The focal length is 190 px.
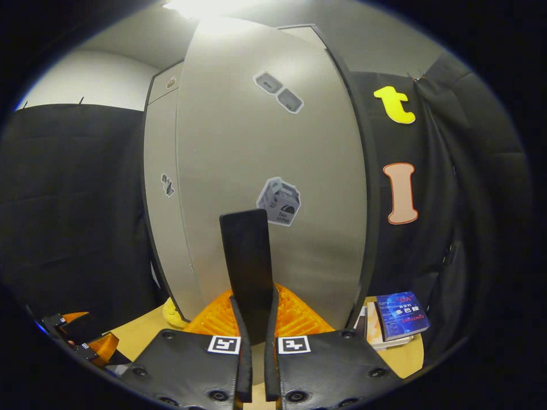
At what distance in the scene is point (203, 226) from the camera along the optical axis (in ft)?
0.47

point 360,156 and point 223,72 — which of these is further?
point 223,72

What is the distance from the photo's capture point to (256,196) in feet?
0.44

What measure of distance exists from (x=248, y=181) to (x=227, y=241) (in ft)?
0.18

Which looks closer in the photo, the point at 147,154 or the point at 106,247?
the point at 147,154

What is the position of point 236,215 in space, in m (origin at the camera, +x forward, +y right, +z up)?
(0.108, -0.022, -0.007)

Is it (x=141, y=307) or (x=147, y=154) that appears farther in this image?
(x=141, y=307)

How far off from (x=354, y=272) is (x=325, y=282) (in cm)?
2.5

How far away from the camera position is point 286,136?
0.12m

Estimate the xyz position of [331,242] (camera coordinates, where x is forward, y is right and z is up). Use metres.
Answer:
(0.123, 0.041, -0.030)

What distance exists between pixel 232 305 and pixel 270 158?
4.62 inches

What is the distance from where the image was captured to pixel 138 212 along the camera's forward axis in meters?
0.44

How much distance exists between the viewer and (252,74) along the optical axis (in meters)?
0.12

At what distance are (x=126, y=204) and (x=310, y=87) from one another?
0.57m

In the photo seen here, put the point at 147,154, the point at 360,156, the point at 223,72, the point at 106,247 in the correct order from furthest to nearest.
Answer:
the point at 106,247 → the point at 147,154 → the point at 223,72 → the point at 360,156

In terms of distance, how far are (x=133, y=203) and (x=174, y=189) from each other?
43.6cm

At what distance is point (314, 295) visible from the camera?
0.13 m

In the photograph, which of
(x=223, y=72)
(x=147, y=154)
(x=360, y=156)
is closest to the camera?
(x=360, y=156)

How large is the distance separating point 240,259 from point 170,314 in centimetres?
22.6

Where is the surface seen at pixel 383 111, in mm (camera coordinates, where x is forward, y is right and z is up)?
(265, 219, 205)

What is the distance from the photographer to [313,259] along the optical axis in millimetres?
129

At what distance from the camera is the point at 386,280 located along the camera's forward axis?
0.30 m

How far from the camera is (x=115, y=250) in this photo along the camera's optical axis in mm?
391
